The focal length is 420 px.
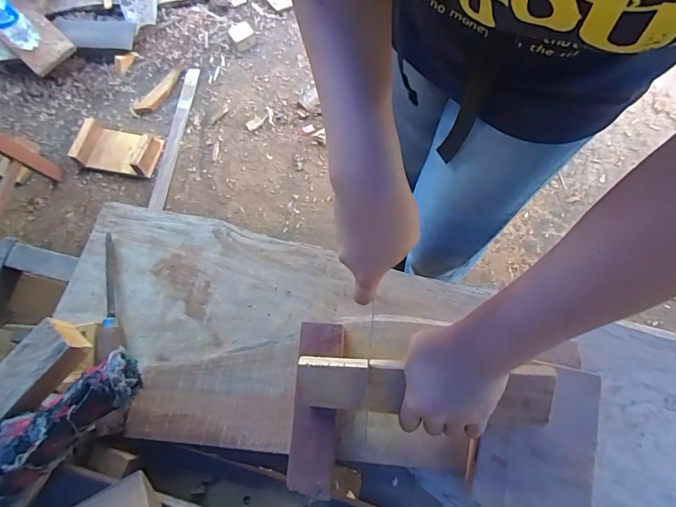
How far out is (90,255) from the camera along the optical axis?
0.587 metres

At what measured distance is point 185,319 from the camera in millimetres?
553

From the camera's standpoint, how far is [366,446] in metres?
0.481

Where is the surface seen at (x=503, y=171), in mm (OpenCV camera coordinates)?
(206, -102, 522)

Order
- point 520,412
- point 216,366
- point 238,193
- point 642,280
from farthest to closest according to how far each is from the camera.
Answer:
point 238,193
point 216,366
point 520,412
point 642,280

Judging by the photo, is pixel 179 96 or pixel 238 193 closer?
pixel 238 193

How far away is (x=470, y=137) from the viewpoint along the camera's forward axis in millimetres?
496

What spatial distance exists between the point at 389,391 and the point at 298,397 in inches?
4.14

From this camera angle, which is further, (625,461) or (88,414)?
(625,461)

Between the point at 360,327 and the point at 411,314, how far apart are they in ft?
0.215

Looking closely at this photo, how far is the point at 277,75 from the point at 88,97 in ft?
2.322

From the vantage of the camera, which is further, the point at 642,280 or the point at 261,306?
the point at 261,306

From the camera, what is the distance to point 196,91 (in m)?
1.490

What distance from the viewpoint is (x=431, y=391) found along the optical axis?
1.242ft

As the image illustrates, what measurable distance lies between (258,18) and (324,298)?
1426 millimetres

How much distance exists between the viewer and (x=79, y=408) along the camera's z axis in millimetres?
404

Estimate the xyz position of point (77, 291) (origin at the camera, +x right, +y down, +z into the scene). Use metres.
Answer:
(-0.362, 0.052, 0.578)

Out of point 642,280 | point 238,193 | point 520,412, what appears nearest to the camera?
point 642,280

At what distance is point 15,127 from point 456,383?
1.844m

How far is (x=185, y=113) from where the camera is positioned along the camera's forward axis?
146.1cm

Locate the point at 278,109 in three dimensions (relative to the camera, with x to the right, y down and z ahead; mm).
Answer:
(-203, -492, 1420)

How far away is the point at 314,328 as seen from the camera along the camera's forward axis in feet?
1.610

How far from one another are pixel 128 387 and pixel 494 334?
1.148ft
